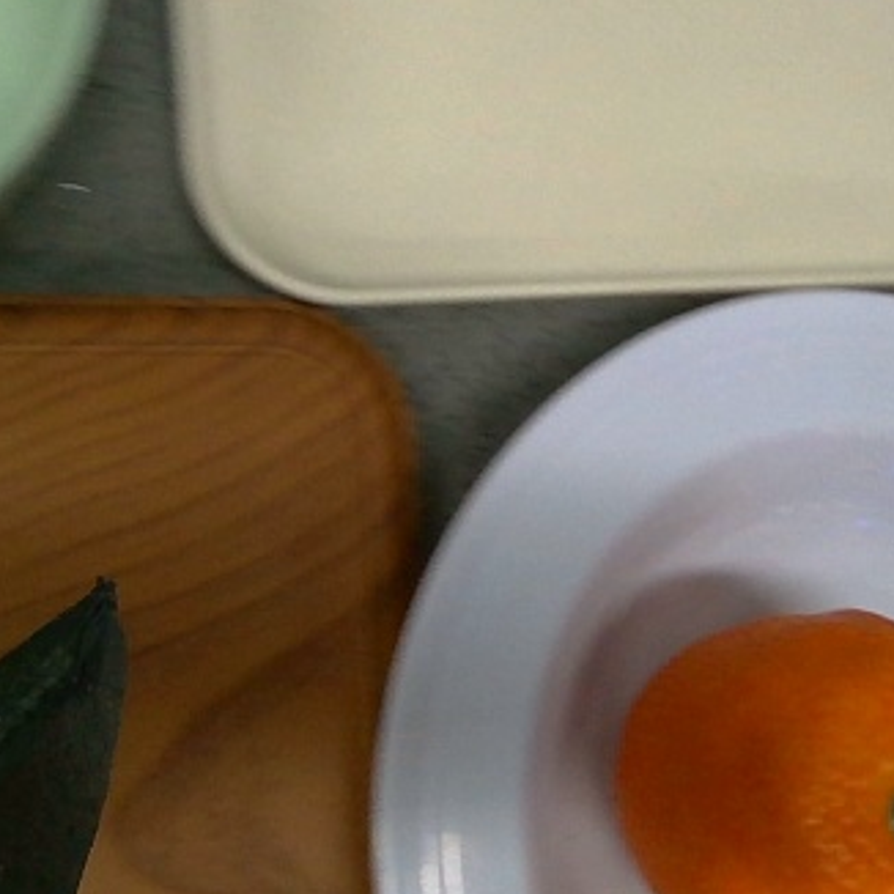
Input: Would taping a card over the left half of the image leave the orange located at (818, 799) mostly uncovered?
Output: yes
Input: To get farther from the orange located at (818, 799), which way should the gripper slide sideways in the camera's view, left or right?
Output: left
